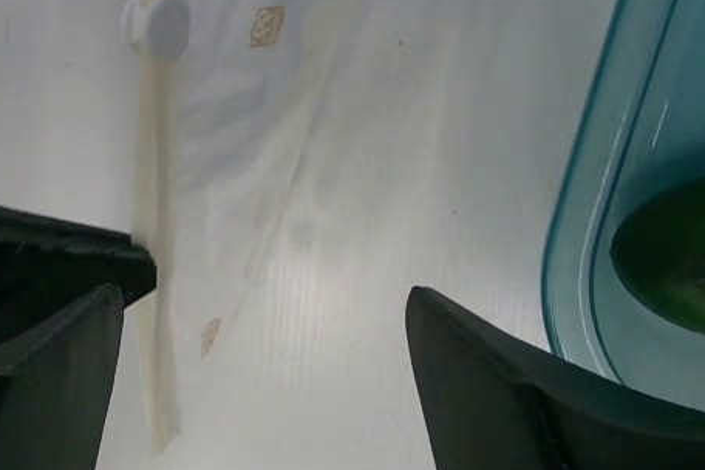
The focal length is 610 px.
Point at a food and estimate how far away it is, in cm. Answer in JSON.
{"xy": [693, 255], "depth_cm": 20.0}
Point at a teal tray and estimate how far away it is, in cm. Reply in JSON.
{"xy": [588, 186], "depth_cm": 25.6}
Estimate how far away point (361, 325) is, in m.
0.31
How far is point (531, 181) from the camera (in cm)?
26.5
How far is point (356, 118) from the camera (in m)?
0.29
